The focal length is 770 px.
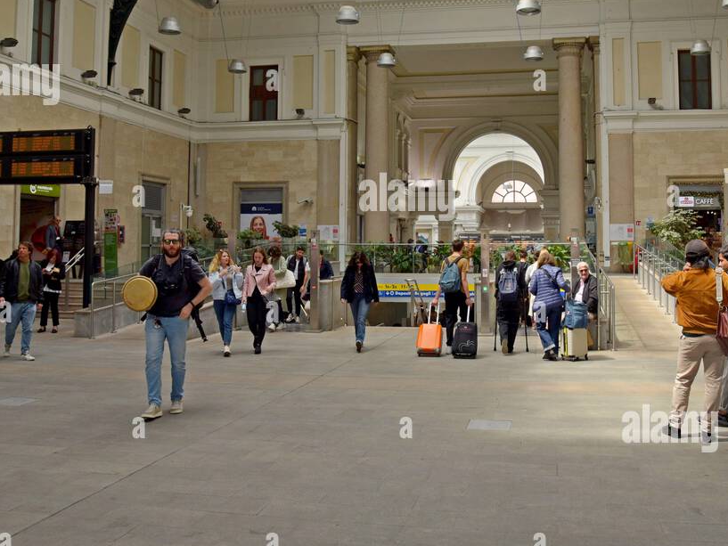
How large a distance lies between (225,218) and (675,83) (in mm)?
17887

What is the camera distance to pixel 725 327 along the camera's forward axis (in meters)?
6.22

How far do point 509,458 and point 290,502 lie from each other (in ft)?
6.06

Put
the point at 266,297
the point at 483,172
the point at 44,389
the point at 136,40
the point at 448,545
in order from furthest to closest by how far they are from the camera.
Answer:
the point at 483,172
the point at 136,40
the point at 266,297
the point at 44,389
the point at 448,545

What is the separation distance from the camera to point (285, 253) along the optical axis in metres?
20.9

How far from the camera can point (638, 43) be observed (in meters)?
27.5

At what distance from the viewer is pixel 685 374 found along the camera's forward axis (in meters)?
6.42

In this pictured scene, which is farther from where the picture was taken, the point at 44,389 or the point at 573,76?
the point at 573,76

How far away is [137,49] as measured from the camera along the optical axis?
27226 mm

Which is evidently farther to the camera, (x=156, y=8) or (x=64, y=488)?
(x=156, y=8)

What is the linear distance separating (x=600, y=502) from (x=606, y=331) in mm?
9262

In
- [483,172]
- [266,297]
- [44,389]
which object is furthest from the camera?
[483,172]

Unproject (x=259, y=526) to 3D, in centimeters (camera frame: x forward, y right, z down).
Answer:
(431, -56, 138)

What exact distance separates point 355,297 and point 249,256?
7.47 meters

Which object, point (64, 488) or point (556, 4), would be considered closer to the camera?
point (64, 488)

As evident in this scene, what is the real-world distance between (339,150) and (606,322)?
18.2 meters

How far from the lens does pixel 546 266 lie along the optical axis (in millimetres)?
12020

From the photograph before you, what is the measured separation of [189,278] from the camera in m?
7.71

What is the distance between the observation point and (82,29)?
2431cm

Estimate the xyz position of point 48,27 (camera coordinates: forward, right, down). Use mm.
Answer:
(22944, -9276, -7264)

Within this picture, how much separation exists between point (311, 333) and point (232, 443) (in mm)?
9736

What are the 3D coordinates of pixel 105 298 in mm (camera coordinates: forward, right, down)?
(15811, -5168, 504)

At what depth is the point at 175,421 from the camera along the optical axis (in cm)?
728
